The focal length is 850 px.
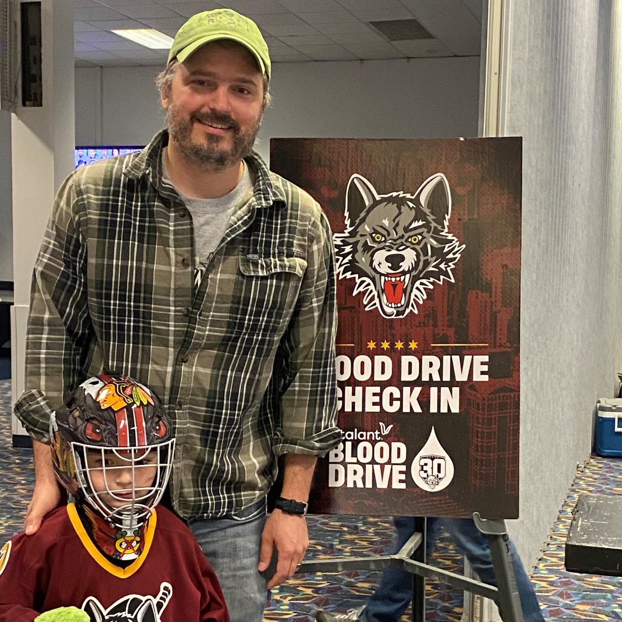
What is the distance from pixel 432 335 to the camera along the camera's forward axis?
1915mm

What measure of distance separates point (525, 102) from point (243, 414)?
1.82 meters

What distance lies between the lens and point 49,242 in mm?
1537

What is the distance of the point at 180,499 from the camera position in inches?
61.0

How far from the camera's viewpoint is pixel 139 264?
5.06 ft

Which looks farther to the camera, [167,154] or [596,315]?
[596,315]

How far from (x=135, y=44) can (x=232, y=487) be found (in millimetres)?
9445

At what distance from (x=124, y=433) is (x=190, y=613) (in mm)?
332

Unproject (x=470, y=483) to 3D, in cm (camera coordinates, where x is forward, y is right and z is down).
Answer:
(191, 36, 39)

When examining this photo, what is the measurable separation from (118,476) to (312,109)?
32.3 ft

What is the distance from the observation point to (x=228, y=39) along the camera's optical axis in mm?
1451

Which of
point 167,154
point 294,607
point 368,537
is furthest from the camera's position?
point 368,537

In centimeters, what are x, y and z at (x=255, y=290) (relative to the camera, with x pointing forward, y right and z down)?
(157, -10, -4)

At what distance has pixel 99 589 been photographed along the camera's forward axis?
135 cm

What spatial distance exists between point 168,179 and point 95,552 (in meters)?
0.66

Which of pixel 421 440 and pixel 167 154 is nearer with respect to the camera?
pixel 167 154

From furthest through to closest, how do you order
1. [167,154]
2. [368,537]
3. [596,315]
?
[596,315], [368,537], [167,154]

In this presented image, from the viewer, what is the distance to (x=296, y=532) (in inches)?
64.7

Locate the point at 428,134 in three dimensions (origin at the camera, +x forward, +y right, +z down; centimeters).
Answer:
(1030, 143, -214)

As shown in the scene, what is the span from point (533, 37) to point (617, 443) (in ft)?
12.1

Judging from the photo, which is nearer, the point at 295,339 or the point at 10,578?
the point at 10,578

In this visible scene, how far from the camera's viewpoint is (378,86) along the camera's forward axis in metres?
10.5

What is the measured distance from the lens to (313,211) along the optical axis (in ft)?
5.41
